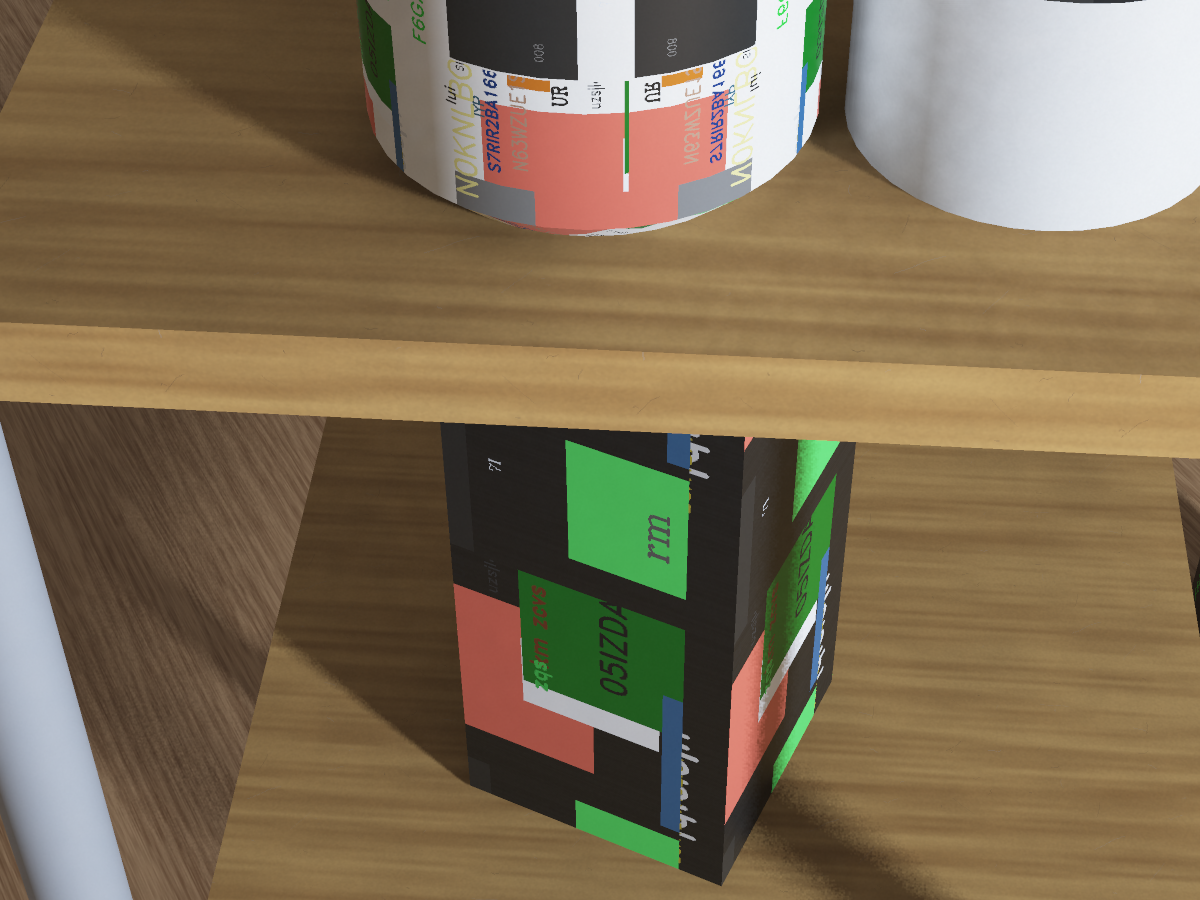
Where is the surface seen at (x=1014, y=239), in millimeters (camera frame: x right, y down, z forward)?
(62, -32, 327)

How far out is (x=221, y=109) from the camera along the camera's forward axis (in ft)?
1.156

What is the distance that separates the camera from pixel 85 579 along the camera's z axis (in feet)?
3.083

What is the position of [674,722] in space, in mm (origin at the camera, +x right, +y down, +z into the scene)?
(17, 61, 489)

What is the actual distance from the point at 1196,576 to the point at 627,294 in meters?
0.659

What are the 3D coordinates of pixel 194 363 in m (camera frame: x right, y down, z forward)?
(-0.059, -0.013, 0.318)

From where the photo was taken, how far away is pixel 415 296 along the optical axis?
318 millimetres

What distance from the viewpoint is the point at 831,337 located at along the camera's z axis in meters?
0.311

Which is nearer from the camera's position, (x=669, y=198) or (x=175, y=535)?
(x=669, y=198)

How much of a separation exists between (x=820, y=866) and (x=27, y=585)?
0.799 feet

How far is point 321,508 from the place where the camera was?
0.617m

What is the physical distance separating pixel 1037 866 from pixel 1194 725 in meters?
0.064

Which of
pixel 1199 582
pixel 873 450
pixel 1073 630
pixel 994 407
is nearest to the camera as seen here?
pixel 994 407

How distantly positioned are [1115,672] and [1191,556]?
0.392m

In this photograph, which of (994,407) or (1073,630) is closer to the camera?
(994,407)

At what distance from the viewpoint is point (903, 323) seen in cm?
31.3

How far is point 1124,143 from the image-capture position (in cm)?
31.8

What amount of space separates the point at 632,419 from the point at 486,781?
241 millimetres

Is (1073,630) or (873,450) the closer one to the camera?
(1073,630)

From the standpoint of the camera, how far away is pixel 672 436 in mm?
428

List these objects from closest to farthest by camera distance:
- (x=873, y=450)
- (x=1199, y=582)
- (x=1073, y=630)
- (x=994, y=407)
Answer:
1. (x=994, y=407)
2. (x=1073, y=630)
3. (x=873, y=450)
4. (x=1199, y=582)

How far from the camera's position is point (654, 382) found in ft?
1.027

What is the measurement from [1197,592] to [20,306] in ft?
2.275
